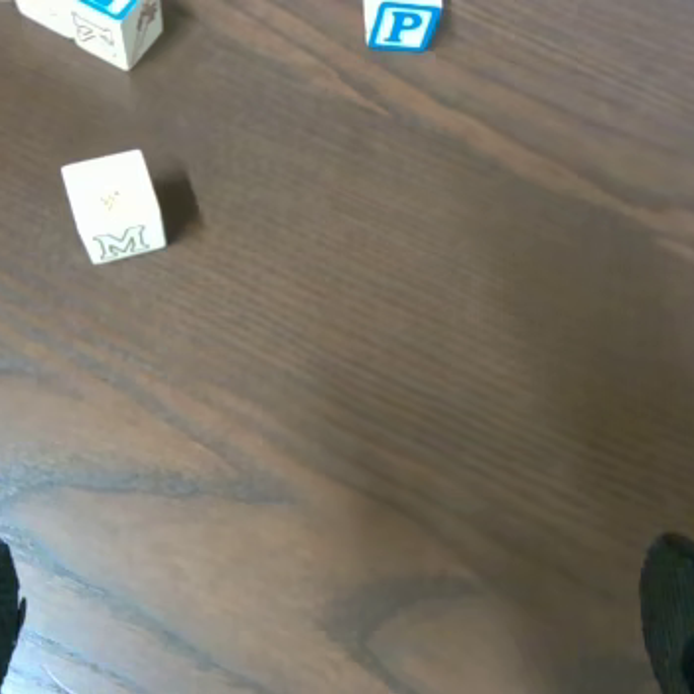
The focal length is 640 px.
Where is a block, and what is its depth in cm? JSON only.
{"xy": [109, 184], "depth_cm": 23.9}
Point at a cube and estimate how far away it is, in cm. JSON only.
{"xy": [103, 28], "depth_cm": 26.9}
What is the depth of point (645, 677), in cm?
24.3
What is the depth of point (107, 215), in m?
0.238
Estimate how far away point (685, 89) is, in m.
0.334
